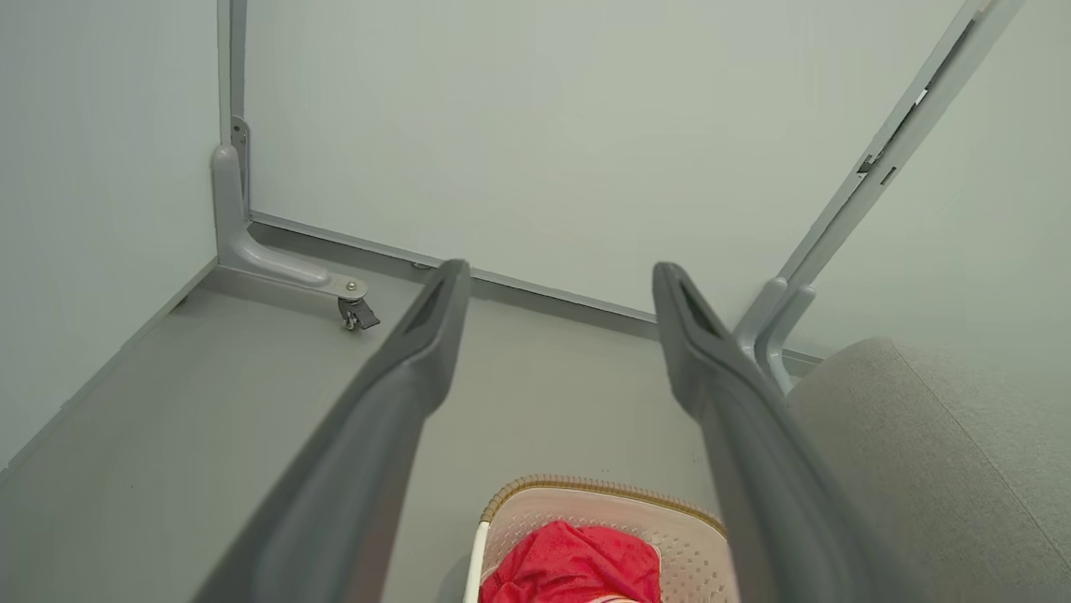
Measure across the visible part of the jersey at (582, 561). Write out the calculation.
True span ≈ 17.1 cm
Edge pixels: (502, 561), (659, 561)
Apparent span = 659 − 502 = 157 px
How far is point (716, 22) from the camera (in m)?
0.631
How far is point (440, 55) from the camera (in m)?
0.642
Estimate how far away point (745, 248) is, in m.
0.834
